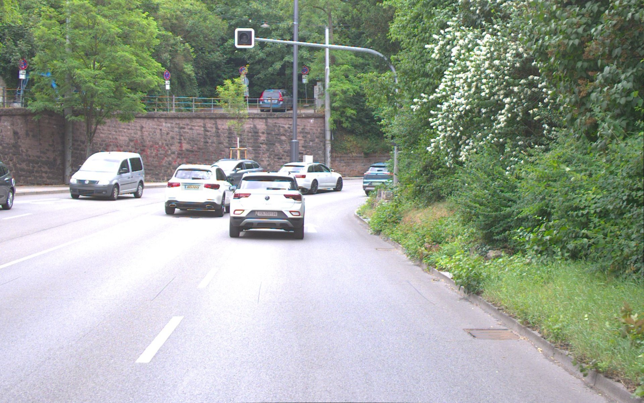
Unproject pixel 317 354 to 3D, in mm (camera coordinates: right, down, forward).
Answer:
(-18, 1390, 10245)

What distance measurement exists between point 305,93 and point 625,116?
56.8 metres

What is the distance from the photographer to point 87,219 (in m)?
32.1

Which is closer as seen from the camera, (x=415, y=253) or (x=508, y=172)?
(x=508, y=172)

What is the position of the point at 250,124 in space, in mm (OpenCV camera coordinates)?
(-3915, -4094, 64747)

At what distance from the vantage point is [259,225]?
2625 centimetres

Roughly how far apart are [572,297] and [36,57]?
56.8 meters

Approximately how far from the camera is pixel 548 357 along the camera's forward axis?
33.5ft

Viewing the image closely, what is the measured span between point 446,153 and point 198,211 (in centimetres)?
1370

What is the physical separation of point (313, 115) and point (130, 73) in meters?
16.9

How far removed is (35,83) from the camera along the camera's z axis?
65673 mm

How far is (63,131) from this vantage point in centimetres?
5548

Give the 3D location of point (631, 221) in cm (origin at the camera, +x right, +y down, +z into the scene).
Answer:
(315, 24, 1164)

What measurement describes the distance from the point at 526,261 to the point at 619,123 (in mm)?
3327

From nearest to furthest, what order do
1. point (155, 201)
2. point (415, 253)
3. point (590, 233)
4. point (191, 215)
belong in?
point (590, 233)
point (415, 253)
point (191, 215)
point (155, 201)

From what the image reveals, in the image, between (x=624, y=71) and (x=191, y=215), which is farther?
(x=191, y=215)

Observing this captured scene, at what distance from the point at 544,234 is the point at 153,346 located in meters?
7.98

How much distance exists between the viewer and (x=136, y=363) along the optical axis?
31.6 ft

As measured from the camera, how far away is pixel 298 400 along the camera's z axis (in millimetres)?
8179

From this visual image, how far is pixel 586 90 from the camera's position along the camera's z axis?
49.3ft

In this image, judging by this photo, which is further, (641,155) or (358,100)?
(358,100)

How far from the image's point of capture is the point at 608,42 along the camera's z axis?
13.4 metres

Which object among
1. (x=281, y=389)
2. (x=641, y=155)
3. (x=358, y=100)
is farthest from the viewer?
(x=358, y=100)
